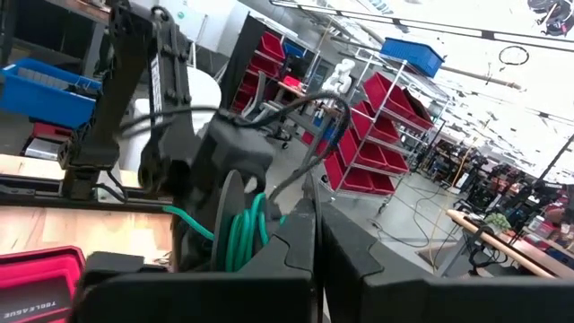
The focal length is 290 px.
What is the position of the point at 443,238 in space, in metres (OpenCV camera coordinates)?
(2.001, 0.970, 3.724)

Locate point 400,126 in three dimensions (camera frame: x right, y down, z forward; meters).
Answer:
(1.360, -0.437, 3.519)

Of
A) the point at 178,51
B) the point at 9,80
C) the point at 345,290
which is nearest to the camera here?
the point at 345,290

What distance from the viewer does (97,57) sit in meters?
2.415

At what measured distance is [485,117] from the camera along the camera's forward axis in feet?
15.795

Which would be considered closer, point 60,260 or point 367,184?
point 60,260

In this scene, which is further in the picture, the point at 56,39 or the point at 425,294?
the point at 56,39

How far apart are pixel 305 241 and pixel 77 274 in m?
0.481

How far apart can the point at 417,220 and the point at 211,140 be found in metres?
4.411

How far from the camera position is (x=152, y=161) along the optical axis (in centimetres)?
31.5

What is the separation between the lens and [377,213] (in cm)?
377.2

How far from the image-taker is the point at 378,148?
331.7 cm

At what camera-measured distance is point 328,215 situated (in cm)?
9.0

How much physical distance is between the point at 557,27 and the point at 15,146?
4.728 m

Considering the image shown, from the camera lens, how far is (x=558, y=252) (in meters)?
1.871

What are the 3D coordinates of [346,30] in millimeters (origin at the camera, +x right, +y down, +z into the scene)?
(1026, -2324, 5093)

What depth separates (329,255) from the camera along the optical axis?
3.22 inches

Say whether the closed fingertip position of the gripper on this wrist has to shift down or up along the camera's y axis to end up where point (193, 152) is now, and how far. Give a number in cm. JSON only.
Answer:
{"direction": "up", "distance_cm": 3.0}

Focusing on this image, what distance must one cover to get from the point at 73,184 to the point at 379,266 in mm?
654

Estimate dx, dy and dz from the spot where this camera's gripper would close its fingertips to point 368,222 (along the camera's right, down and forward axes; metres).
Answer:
(0.912, 0.675, 3.247)

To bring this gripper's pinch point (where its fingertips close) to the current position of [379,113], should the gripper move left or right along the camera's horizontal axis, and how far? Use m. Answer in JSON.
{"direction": "right", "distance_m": 0.938}

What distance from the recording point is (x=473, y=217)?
2.149 m

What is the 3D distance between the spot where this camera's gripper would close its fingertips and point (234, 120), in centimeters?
21.1

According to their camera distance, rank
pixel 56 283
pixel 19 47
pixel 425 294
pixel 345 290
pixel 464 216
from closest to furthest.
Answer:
pixel 425 294, pixel 345 290, pixel 56 283, pixel 464 216, pixel 19 47

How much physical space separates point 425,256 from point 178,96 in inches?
135.85

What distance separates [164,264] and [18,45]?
11.603 ft

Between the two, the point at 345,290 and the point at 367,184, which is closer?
the point at 345,290
